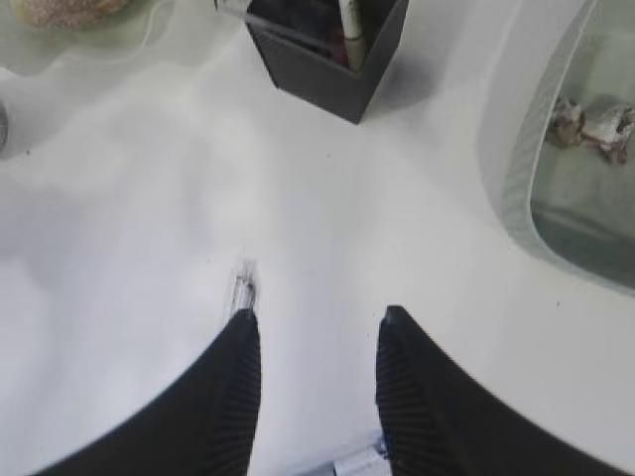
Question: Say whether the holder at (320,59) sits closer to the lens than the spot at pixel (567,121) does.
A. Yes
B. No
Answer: A. Yes

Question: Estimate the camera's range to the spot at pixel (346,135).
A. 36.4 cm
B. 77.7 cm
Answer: A. 36.4 cm

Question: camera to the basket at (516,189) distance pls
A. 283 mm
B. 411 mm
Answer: A. 283 mm

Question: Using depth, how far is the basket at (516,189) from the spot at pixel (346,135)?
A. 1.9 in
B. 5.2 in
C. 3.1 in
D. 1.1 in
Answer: B. 5.2 in

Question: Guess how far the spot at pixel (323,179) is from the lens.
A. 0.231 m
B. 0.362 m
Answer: B. 0.362 m

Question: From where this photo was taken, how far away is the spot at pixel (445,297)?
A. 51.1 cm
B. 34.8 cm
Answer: B. 34.8 cm

